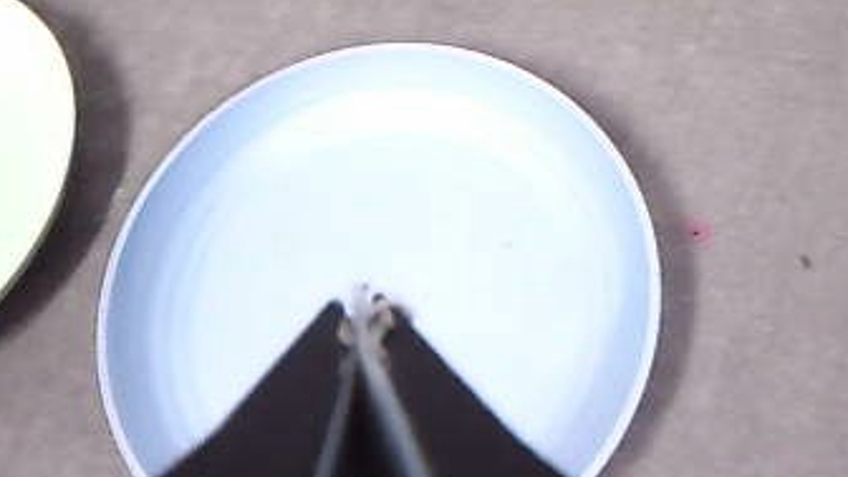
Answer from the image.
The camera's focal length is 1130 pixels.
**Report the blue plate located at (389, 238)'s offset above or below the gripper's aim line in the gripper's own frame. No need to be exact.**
Go 13 cm down.

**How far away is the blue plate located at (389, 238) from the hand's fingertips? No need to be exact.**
Estimated at 30 cm.

